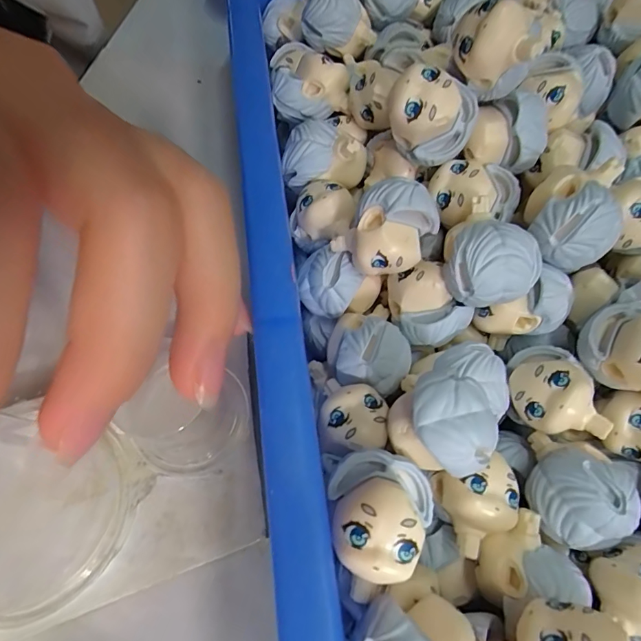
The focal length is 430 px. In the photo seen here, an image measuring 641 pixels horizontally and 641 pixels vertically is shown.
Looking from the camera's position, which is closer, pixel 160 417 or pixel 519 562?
pixel 519 562

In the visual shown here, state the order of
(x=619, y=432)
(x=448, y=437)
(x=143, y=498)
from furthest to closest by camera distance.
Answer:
(x=143, y=498)
(x=619, y=432)
(x=448, y=437)

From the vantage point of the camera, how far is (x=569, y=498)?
0.105m

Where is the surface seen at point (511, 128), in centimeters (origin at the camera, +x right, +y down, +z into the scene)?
(5.7, -5.8, 13.0)

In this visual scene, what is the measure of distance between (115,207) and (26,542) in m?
0.118

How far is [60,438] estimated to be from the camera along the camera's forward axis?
0.077 m

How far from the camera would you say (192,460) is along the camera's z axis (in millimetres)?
141

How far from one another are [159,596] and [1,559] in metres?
0.047

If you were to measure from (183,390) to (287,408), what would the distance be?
0.077 feet

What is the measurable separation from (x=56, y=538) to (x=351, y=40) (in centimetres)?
20.6

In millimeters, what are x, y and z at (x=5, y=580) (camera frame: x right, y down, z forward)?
(-91, 76, 126)

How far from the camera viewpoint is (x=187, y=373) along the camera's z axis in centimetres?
8.9

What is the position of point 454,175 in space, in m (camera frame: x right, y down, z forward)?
(0.040, -0.043, 0.130)

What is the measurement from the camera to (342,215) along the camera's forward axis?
0.135 metres

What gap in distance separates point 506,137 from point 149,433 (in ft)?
0.484

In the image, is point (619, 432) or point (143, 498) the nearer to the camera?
point (619, 432)

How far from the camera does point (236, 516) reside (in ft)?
0.444

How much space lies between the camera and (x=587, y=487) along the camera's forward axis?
10.2 cm

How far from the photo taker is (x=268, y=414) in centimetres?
9.8

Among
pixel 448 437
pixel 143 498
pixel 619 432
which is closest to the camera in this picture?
pixel 448 437

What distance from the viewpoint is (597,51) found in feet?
0.497

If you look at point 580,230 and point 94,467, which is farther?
point 94,467

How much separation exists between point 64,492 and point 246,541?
0.059 m
